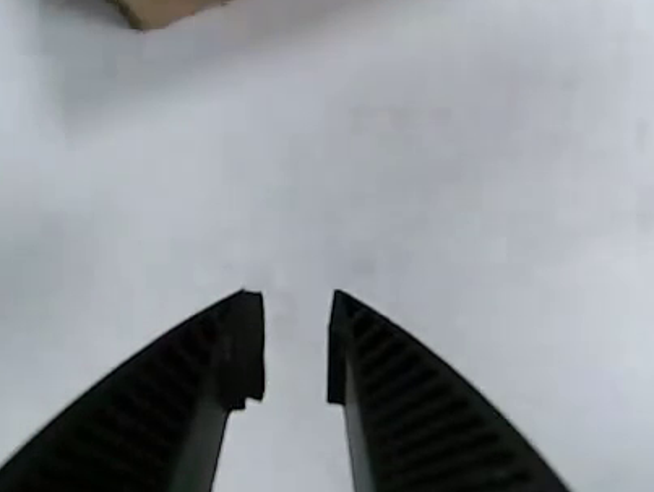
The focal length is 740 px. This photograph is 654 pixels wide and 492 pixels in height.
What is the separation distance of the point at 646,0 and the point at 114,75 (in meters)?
0.157

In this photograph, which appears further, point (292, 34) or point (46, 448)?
point (292, 34)

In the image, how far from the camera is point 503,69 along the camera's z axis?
21.6 cm

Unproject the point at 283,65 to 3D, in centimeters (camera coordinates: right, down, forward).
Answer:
(-1.3, -5.4, 21.6)

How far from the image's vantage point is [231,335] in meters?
0.118

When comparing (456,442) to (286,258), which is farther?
(286,258)

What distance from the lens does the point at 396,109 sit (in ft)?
0.712

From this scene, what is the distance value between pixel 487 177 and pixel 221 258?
8.2 cm

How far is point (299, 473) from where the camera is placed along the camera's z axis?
8.87 inches

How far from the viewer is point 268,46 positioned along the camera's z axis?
0.215 meters

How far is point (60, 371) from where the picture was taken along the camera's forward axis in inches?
8.77

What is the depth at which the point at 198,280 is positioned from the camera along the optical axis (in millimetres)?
221

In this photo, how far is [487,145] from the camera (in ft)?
0.714

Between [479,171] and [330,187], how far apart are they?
4.4 cm

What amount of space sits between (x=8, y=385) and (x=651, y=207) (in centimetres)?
19.8

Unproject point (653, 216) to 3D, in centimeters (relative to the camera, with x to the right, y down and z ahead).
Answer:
(9.4, -0.9, 21.9)

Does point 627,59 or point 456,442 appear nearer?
point 456,442

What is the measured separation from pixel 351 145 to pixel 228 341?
113 millimetres

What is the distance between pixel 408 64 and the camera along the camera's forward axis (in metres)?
0.216

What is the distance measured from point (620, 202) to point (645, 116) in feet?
0.085

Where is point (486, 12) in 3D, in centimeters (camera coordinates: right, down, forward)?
(4.7, -6.8, 21.5)
